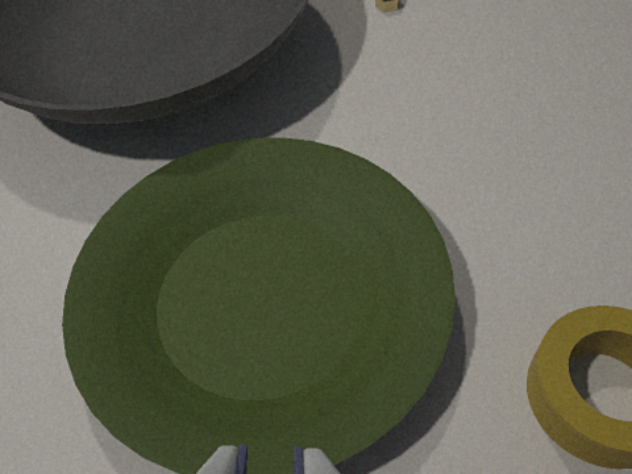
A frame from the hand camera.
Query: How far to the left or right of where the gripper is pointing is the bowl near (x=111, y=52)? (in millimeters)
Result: 90 mm to the left
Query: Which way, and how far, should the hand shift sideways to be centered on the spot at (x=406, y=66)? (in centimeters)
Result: 6.7 cm to the right
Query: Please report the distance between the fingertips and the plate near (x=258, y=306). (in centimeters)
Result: Roughly 13.8 cm
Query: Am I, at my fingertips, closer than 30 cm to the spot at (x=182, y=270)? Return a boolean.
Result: True
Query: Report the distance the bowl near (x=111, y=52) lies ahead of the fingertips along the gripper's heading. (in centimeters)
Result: Roughly 23.9 cm
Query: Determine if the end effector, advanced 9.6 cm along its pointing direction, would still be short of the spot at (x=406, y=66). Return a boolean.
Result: True
